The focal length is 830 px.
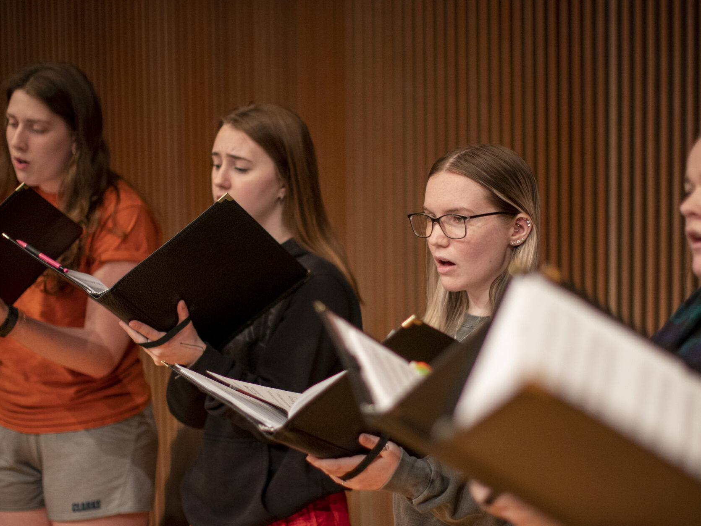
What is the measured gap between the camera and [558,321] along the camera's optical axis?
71 centimetres

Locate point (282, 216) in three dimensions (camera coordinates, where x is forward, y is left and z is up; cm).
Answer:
(206, 17, 12)

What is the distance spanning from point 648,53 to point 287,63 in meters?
1.53

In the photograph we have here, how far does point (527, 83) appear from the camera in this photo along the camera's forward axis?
3.05 meters

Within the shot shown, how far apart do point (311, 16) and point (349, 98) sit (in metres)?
0.41

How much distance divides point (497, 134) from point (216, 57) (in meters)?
1.45

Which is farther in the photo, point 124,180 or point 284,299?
point 124,180

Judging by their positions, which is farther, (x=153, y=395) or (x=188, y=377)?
(x=153, y=395)

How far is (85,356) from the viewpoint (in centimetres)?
207

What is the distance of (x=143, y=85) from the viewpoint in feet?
13.5

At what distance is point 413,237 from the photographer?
3354 millimetres

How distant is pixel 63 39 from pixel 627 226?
10.1 feet

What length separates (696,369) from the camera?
89 centimetres

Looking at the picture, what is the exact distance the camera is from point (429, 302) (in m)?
1.85

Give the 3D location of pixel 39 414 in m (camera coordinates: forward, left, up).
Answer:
(2.13, 0.81, -0.39)

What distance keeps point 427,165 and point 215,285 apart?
167 centimetres

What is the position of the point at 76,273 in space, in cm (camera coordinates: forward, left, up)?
(181, 60, -2)

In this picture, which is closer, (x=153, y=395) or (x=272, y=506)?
(x=272, y=506)

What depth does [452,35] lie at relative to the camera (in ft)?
10.5

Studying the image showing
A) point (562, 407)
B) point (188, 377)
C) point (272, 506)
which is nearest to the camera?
point (562, 407)

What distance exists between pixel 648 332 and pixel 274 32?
6.62 feet

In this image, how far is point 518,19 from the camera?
306cm

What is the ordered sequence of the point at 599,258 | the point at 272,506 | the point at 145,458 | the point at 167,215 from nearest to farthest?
the point at 272,506 → the point at 145,458 → the point at 599,258 → the point at 167,215
